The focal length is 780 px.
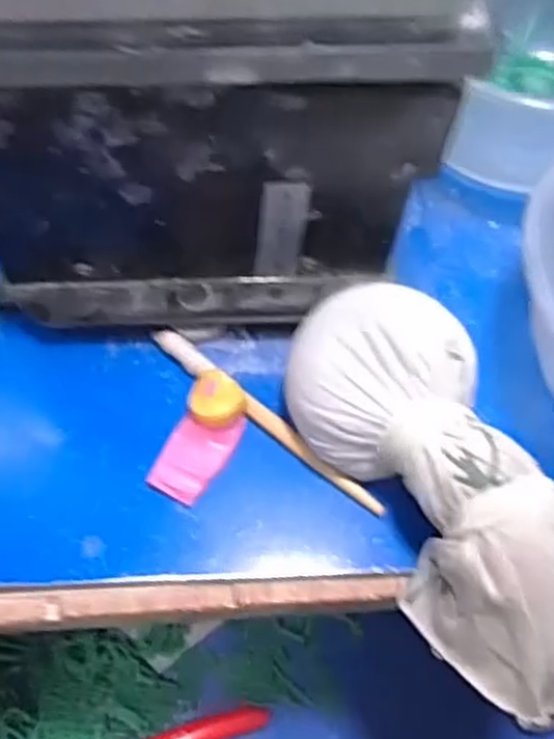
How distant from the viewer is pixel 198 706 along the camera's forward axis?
0.372m

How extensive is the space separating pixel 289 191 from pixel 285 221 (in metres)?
0.015

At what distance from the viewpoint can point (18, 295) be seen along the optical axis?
0.295m

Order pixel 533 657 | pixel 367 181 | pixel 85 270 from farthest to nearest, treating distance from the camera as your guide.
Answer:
1. pixel 85 270
2. pixel 367 181
3. pixel 533 657

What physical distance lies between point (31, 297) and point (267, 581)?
0.458 ft

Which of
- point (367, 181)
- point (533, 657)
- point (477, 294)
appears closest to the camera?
point (533, 657)

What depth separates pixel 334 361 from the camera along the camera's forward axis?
25.9 cm

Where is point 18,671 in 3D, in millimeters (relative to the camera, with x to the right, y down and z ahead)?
(-126, 146, 361)

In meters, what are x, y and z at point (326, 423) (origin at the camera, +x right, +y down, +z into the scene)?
(0.016, 0.018, 0.262)

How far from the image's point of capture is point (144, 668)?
14.56 inches

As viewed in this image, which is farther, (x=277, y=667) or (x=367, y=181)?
(x=277, y=667)

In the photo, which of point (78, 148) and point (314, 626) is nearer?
point (78, 148)

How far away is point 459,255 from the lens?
1.102 ft

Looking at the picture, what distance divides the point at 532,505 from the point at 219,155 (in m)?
0.141

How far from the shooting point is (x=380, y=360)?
25.7 centimetres

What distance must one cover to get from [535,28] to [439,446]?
231mm

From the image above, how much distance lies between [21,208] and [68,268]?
0.115 feet

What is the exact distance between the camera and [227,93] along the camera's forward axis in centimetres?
22.3

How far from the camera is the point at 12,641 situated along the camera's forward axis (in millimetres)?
370

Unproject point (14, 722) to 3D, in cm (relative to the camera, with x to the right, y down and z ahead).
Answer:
(-12.6, 16.8, 35.5)

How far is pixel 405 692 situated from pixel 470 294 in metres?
0.197

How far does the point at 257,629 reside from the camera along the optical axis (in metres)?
0.384

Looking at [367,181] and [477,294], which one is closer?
[367,181]
